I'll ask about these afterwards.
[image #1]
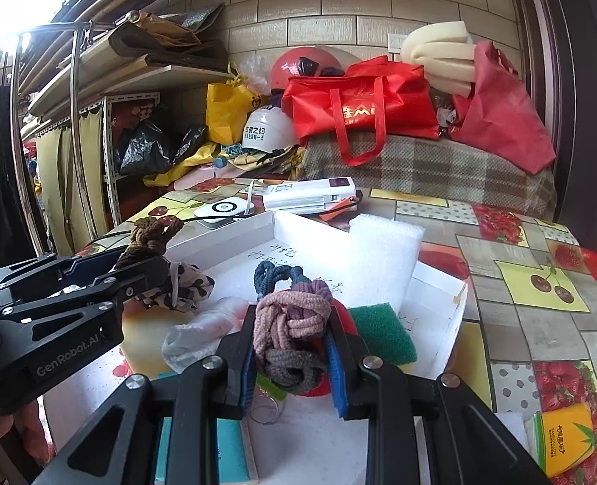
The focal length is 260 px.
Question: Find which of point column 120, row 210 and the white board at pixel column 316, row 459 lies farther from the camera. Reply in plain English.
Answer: Of point column 120, row 210 and the white board at pixel column 316, row 459, the one with the larger depth is point column 120, row 210.

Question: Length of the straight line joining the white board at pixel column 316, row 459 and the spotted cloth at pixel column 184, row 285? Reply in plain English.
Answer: The actual distance between the white board at pixel column 316, row 459 and the spotted cloth at pixel column 184, row 285 is close to 5.8 inches.

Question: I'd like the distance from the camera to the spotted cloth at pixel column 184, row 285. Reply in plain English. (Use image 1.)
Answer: The range from the camera to the spotted cloth at pixel column 184, row 285 is 6.9 inches.

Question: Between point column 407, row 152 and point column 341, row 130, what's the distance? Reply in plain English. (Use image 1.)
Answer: The straight-line distance between point column 407, row 152 and point column 341, row 130 is 6.8 inches.

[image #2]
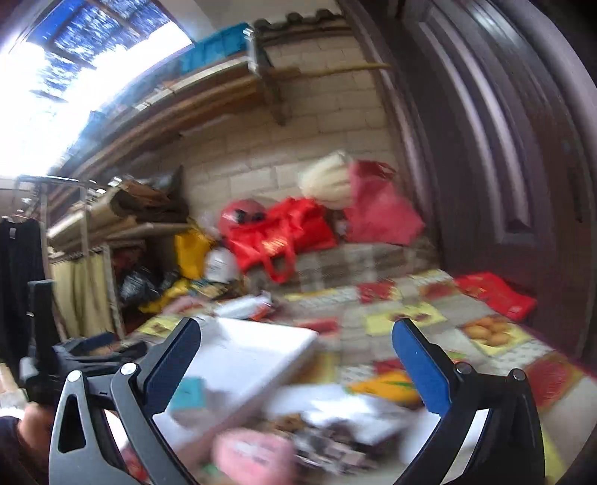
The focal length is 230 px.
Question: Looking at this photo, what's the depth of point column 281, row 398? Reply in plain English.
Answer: In this image, the depth of point column 281, row 398 is roughly 9.1 inches.

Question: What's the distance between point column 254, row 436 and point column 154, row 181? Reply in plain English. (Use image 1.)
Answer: Between point column 254, row 436 and point column 154, row 181, the distance is 42.1 inches.

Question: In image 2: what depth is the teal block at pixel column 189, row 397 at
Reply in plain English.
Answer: The teal block at pixel column 189, row 397 lies at roughly 8.4 inches from the camera.

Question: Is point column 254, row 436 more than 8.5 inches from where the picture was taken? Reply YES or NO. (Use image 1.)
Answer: NO

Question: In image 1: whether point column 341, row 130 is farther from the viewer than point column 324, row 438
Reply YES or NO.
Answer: YES

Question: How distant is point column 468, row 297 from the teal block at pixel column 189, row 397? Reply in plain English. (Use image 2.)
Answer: A string stretched from the teal block at pixel column 189, row 397 to point column 468, row 297 would measure 22.2 inches.

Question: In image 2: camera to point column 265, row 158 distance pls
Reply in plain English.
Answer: Point column 265, row 158 appears at a camera distance of 46.2 inches.

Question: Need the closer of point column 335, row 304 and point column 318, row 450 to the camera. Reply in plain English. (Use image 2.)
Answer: Comparing how far point column 335, row 304 and point column 318, row 450 are from the camera, the nearer is point column 318, row 450.

